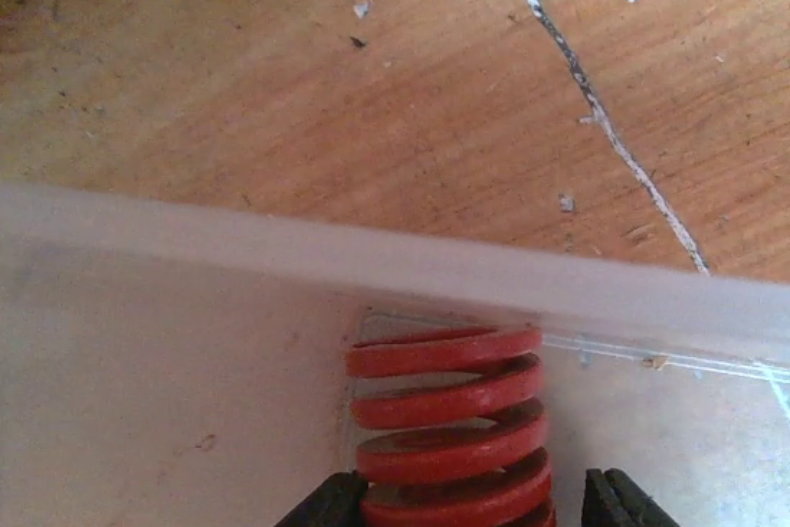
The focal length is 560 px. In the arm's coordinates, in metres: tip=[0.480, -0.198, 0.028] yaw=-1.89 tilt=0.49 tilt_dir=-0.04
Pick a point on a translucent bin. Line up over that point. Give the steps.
Translucent bin: at (576, 285)
Spot straight below the gripper: (474, 496)
Error right in the image ≈ 0.018 m
Error up in the image ≈ 0.035 m
Image right, in the arm's axes = (cos(yaw), sin(yaw)) = (cos(-1.89), sin(-1.89)) = (-0.314, -0.949)
Image up, in the arm's axes = (-sin(yaw), cos(yaw)) = (0.949, -0.314)
Move = error right * image right + error up * image up = 0.018 * (-0.314, -0.949) + 0.035 * (0.949, -0.314) = (0.028, -0.028) m
Target = tip + move = (0.480, -0.198) + (0.028, -0.028) = (0.508, -0.226) m
Length of the move = sqrt(0.028^2 + (-0.028)^2) = 0.040 m
Lined up before the move (within 0.02 m)? 0.040 >= 0.02, so no
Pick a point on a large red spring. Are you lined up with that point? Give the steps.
Large red spring: at (453, 481)
Spot straight below the gripper: (474, 496)
Error right in the image ≈ 0.000 m
Error up in the image ≈ 0.007 m
Image right, in the arm's axes = (cos(yaw), sin(yaw)) = (cos(-1.89), sin(-1.89)) = (-0.314, -0.949)
Image up, in the arm's axes = (-sin(yaw), cos(yaw)) = (0.949, -0.314)
Move = error right * image right + error up * image up = 0.000 * (-0.314, -0.949) + 0.007 * (0.949, -0.314) = (0.007, -0.002) m
Target = tip + move = (0.480, -0.198) + (0.007, -0.002) = (0.487, -0.200) m
Length of the move = sqrt(0.007^2 + (-0.002)^2) = 0.007 m
Lined up (within 0.02 m)? 0.007 < 0.02, so yes
